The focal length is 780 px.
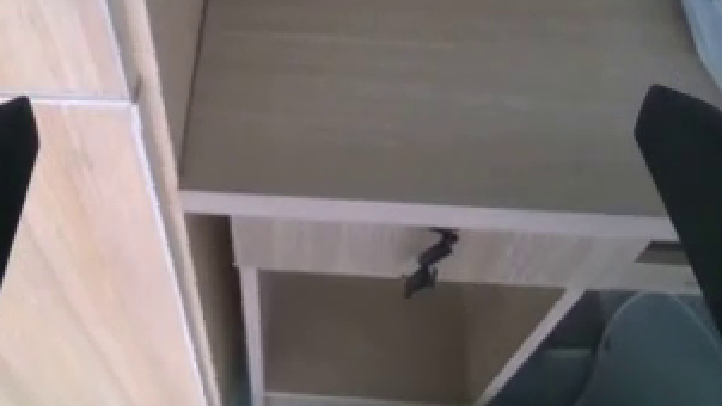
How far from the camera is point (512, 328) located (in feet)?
2.873

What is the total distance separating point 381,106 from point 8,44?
0.262 metres

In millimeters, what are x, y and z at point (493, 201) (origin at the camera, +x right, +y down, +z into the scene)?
(80, -1, 517)

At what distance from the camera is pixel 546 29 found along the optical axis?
595 millimetres

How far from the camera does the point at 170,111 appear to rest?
0.451 metres

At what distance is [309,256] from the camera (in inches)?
23.67

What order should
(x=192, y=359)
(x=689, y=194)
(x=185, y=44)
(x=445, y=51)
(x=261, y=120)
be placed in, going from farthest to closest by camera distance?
1. (x=192, y=359)
2. (x=445, y=51)
3. (x=261, y=120)
4. (x=185, y=44)
5. (x=689, y=194)

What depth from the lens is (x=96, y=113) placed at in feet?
1.310

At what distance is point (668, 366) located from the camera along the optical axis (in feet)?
4.110

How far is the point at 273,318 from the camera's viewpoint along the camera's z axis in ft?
3.577

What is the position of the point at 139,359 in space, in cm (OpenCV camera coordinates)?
(-20.8, 14.7, 73.5)

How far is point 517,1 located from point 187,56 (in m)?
0.256

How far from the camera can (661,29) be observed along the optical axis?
607 millimetres

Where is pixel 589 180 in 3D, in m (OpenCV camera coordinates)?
(0.142, -0.015, 0.533)

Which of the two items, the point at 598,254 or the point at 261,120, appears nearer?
the point at 261,120

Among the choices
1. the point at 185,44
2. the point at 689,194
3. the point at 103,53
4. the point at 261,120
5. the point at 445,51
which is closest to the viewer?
the point at 689,194

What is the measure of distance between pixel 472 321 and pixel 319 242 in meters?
0.522

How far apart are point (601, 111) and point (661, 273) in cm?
14.9

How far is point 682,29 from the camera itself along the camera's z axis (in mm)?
609

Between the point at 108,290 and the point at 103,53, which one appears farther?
the point at 108,290

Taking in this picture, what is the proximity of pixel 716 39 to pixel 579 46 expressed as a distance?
0.281ft

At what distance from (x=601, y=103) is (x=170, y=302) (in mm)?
346

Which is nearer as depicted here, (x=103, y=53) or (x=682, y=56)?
(x=103, y=53)
